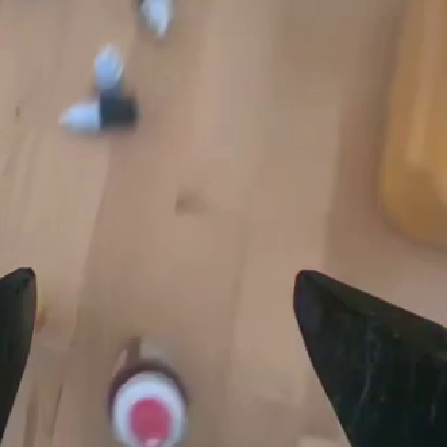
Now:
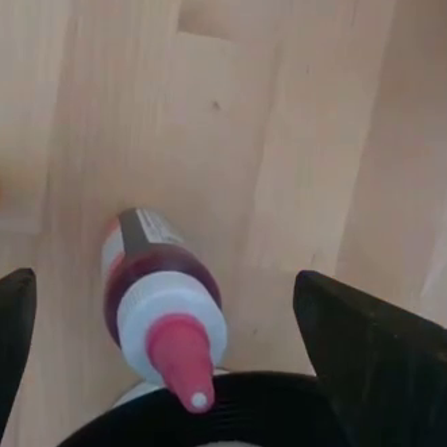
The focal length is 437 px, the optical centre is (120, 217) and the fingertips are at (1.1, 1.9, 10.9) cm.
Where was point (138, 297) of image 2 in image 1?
[129, 388]
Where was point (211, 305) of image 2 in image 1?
[180, 401]
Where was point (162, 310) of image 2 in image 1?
[141, 395]
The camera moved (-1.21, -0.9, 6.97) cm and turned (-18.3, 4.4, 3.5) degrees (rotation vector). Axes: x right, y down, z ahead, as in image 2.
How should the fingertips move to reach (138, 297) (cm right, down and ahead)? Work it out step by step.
Match in image 1: (129, 388)
Lens distortion: small
With the camera's turn undone = (129, 388) rotated by (18.3, -4.4, -3.5) degrees = (101, 241)
Disparity in y = 241 − 297 = -56 px
Pixels from centre = 241 − 217 = 24 px
Depth = (focal length × move down − pixels from centre × move ahead) / disparity = (437 × (-0.9) − 24 × 6.97) / (-56) = (-393.3 − 167.28) / (-56) = -560.58 / (-56) = 10.0 cm
Right of the camera = (x − centre x) × depth / focal length = (138 − 120) × 10.0 / 437 = 0.4 cm
Down from the camera = (y − centre y) × depth / focal length = (297 − 217) × 10.0 / 437 = 1.8 cm
From the fingertips = (right, down, depth) − fingertips = (0.4, 1.8, 10.0) − (1.1, 1.9, 10.9) = (-0.7, -0.1, -0.9) cm
Between the fingers? yes
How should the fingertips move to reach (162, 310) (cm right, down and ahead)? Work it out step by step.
Match in image 1: (141, 395)
Lens distortion: small
With the camera's turn undone = (141, 395) rotated by (18.3, -4.4, -3.5) degrees = (113, 246)
Disparity in y = 246 − 310 = -64 px
Pixels from centre = 246 − 217 = 29 px
Depth = (focal length × move down − pixels from centre × move ahead) / disparity = (437 × (-0.9) − 29 × 6.97) / (-64) = (-393.3 − 202.13) / (-64) = -595.43 / (-64) = 9.3 cm
Right of the camera = (x − centre x) × depth / focal length = (162 − 120) × 9.3 / 437 = 0.9 cm
Down from the camera = (y − centre y) × depth / focal length = (310 − 217) × 9.3 / 437 = 2.0 cm
From the fingertips = (right, down, depth) − fingertips = (0.9, 2.0, 9.3) − (1.1, 1.9, 10.9) = (-0.2, 0.1, -1.6) cm
Between the fingers? yes
